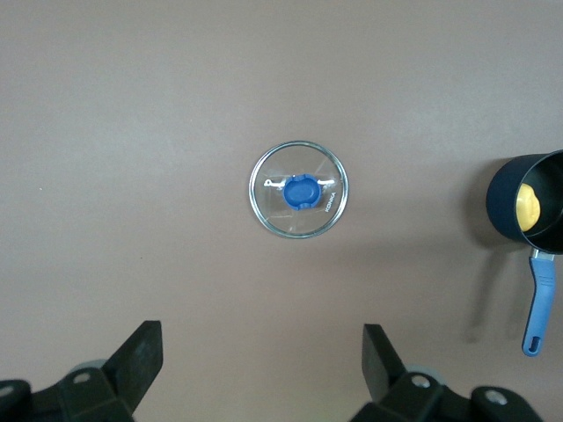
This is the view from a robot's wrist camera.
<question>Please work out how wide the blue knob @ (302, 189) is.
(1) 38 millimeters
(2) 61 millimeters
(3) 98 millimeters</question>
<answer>2</answer>
